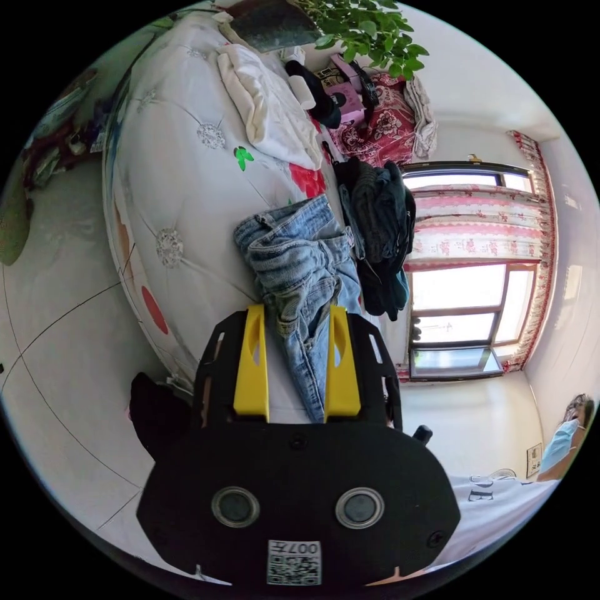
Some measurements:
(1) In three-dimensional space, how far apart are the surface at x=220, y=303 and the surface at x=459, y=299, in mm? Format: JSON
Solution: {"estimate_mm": 2641}
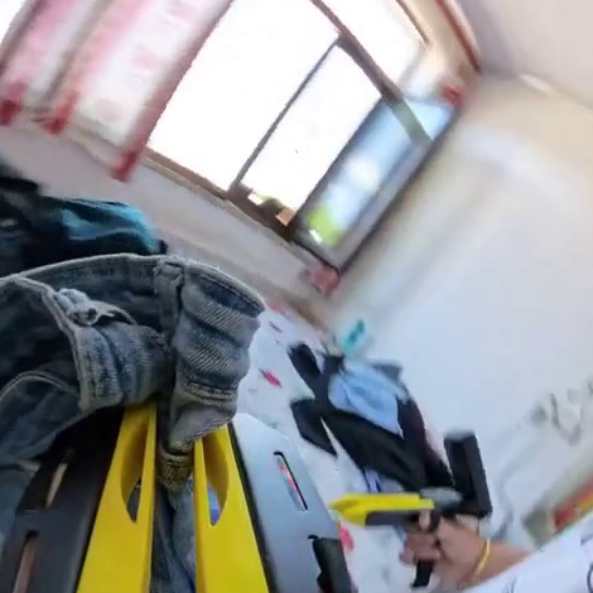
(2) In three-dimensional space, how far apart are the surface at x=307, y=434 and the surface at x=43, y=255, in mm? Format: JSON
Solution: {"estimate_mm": 723}
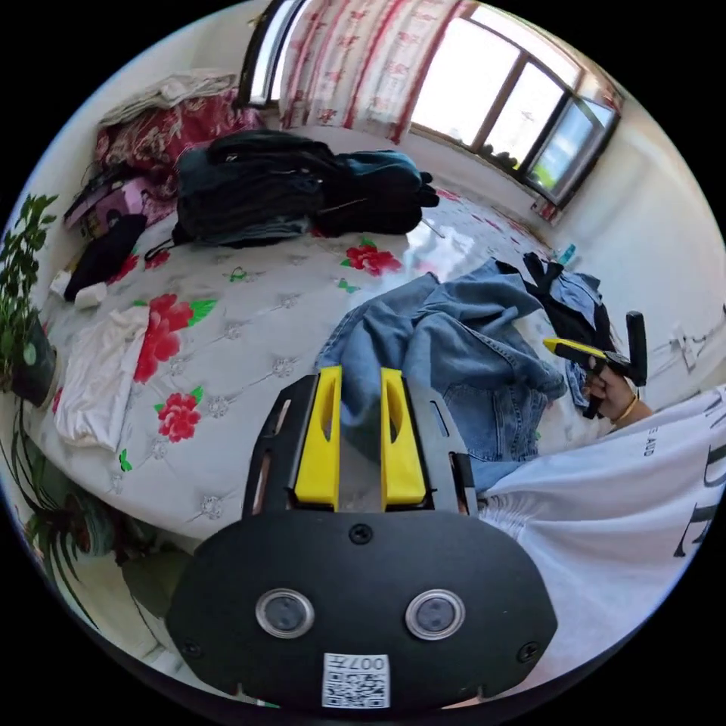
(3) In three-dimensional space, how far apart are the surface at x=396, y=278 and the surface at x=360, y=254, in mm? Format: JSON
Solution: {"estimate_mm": 110}
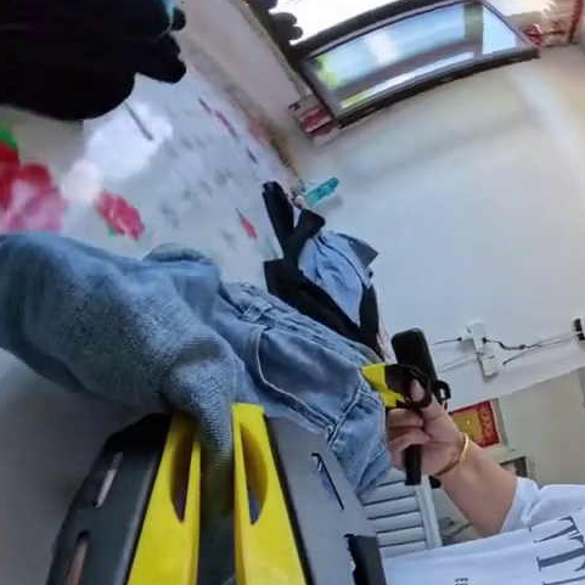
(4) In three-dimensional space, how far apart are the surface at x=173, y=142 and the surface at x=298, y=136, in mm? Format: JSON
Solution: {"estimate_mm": 1800}
